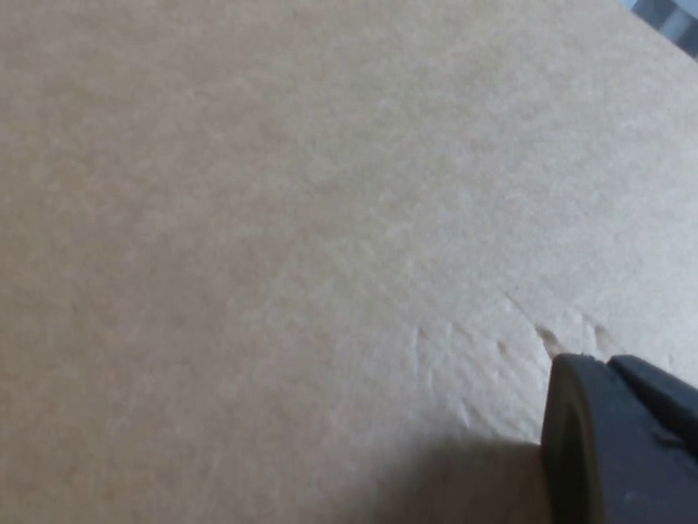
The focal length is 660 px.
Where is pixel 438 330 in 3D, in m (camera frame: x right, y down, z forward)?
(0.019, 0.012, 0.130)

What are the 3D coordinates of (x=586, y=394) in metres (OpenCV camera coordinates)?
(0.036, 0.018, 0.098)

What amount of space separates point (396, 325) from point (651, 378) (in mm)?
45

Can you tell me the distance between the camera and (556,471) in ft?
0.354

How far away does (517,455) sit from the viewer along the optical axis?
11.7cm

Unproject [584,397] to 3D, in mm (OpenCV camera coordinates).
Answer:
(35, 19, 97)

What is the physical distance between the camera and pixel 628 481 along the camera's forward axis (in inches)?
2.94

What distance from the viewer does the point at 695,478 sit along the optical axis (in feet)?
0.246

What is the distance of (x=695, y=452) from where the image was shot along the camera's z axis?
3.26 inches

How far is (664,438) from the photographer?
8.6 cm

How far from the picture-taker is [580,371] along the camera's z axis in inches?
4.39

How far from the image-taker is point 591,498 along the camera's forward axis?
0.072 meters

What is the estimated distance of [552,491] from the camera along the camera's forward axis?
111 mm

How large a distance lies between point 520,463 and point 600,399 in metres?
0.026
